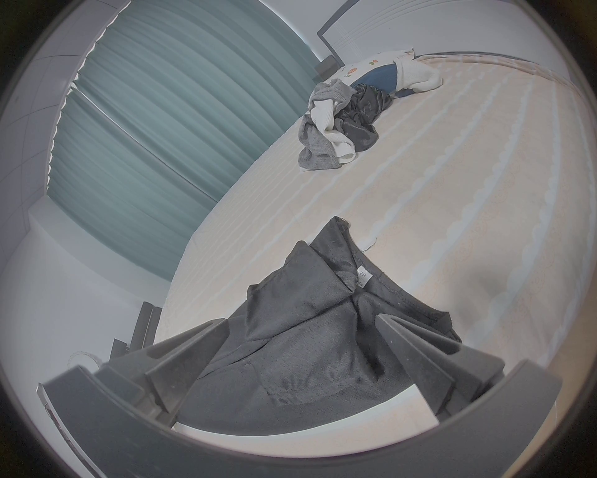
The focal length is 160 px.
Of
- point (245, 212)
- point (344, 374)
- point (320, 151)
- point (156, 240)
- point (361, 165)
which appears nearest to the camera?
point (344, 374)

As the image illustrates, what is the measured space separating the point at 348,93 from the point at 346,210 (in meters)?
0.30

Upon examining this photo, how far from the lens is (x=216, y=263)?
0.53m

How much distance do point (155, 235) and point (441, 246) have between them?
2.48 metres

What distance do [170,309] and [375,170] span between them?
1.11m

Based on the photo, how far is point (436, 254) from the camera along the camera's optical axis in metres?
0.13

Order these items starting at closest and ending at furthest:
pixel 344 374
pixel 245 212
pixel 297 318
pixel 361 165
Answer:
pixel 344 374 < pixel 297 318 < pixel 361 165 < pixel 245 212

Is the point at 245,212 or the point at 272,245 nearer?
the point at 272,245

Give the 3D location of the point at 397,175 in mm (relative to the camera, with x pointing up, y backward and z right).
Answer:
(95, -211, 149)

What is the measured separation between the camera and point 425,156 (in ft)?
0.62

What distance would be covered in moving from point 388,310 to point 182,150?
1896 millimetres

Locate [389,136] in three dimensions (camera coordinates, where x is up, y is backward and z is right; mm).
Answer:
(209, -269, 186)

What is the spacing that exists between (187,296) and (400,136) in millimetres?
892

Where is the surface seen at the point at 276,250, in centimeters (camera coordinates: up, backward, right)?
(-2.3, -31.6, -4.3)

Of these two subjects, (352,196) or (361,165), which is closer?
(352,196)

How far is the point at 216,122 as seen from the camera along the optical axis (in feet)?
3.95

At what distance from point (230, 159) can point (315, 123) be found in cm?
138.9

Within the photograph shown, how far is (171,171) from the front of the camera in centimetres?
131.6

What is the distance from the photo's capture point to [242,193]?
0.84 metres

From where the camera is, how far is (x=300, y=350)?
6.21 inches

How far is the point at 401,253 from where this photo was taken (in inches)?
6.19

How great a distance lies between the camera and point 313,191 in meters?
0.34

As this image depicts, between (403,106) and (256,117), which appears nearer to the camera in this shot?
(403,106)
